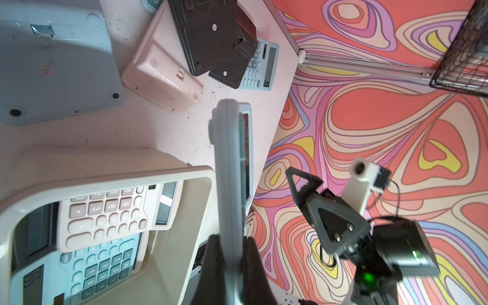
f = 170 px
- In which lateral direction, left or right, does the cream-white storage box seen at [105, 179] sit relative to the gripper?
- left
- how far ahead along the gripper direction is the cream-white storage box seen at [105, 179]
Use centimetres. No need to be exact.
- 6 centimetres
